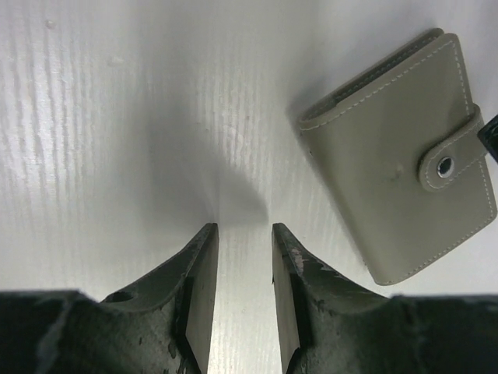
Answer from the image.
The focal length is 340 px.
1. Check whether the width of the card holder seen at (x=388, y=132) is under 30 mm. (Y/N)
N
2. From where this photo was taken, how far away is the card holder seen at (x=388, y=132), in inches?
Approximately 5.5 in
